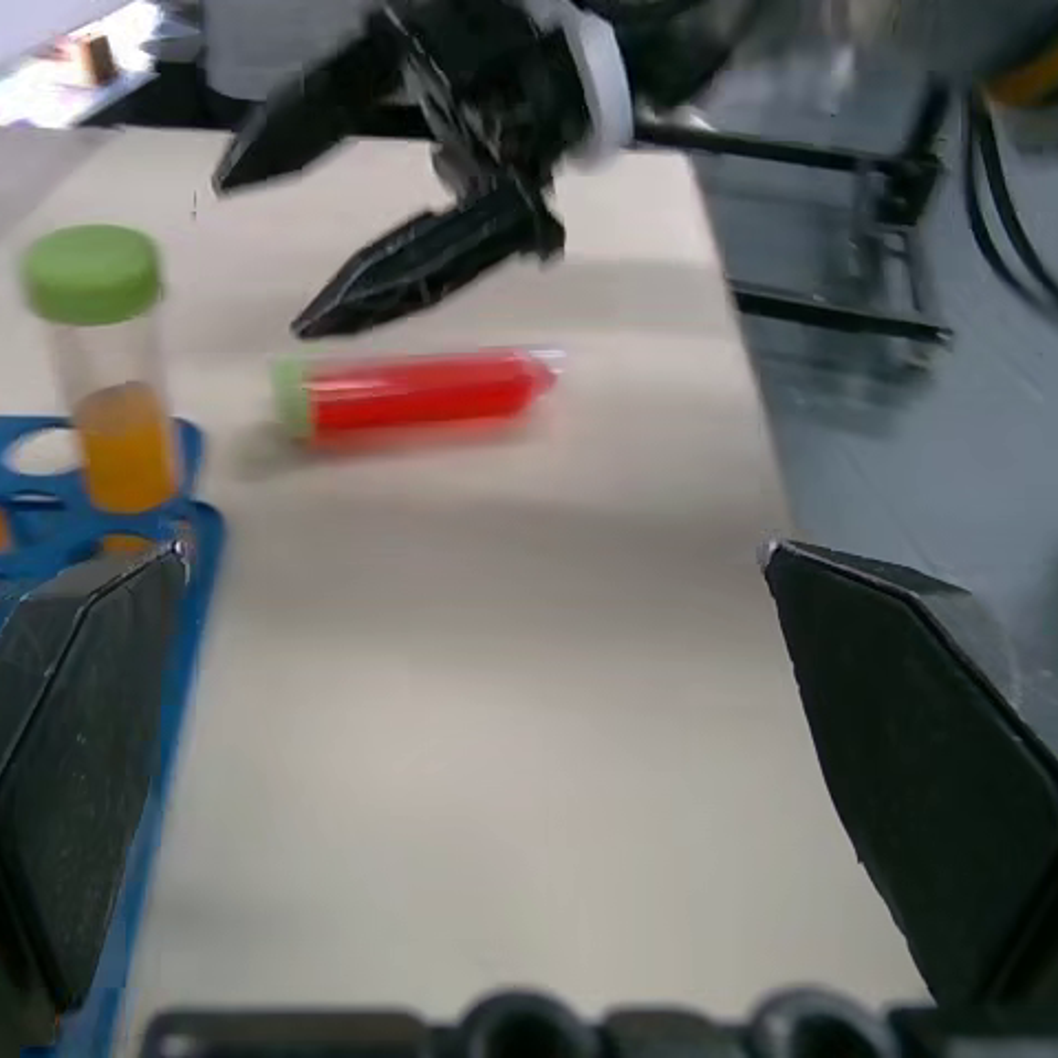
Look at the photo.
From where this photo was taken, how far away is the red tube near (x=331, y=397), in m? Roughly 0.33 meters from the viewpoint.
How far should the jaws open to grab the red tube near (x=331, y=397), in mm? It measures about 27 millimeters.
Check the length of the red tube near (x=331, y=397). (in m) Maybe 0.11 meters.
